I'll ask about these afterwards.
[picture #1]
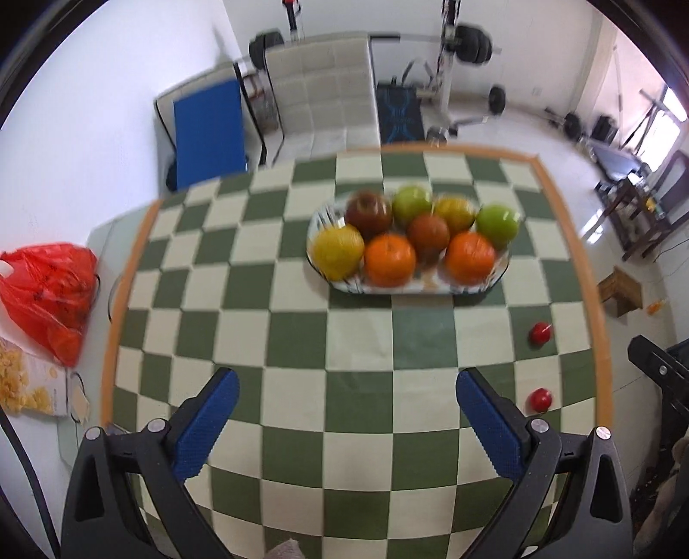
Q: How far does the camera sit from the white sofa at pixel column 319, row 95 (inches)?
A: Roughly 31.7 inches.
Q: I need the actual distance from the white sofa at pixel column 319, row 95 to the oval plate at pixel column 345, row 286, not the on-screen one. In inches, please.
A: Roughly 35.6 inches.
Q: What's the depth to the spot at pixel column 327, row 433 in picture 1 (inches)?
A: Roughly 10.7 inches.
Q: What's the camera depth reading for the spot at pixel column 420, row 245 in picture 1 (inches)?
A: Roughly 11.7 inches.
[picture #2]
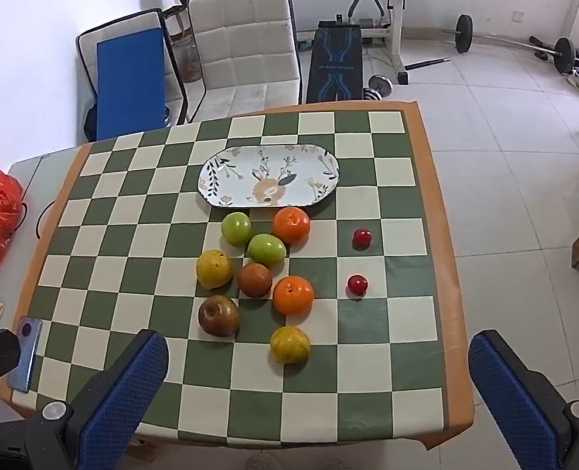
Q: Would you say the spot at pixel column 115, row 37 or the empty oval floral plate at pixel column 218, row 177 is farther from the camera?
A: The spot at pixel column 115, row 37.
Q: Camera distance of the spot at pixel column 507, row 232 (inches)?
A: Roughly 53.2 inches.
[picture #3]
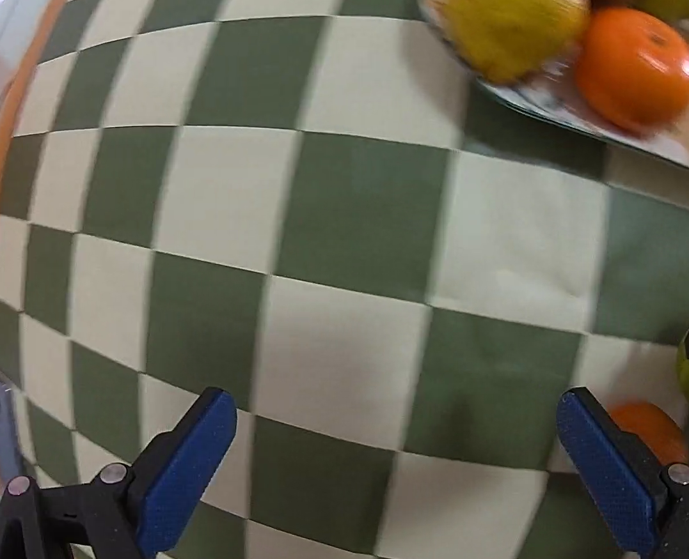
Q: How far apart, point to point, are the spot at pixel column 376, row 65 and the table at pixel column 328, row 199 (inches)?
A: Roughly 3.0 inches.
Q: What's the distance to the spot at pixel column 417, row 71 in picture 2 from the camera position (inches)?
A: Roughly 78.9 inches.
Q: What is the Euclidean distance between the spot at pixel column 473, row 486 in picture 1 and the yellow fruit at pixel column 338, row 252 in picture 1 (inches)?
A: Roughly 12.9 inches.
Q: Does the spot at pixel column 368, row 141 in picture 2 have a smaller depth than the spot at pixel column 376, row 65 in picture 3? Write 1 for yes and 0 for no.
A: 0
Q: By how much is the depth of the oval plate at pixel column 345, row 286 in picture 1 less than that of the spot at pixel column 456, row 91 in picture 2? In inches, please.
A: 61.4 inches.
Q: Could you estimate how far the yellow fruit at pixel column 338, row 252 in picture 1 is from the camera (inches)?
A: Roughly 11.5 inches.
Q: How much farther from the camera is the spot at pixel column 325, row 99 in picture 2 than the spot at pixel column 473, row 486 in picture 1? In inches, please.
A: 59.0 inches.
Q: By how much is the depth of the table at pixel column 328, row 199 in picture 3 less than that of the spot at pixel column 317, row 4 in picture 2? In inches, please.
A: 72.9 inches.
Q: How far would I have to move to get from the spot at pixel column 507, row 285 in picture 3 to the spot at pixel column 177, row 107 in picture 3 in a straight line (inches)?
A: Roughly 8.3 inches.
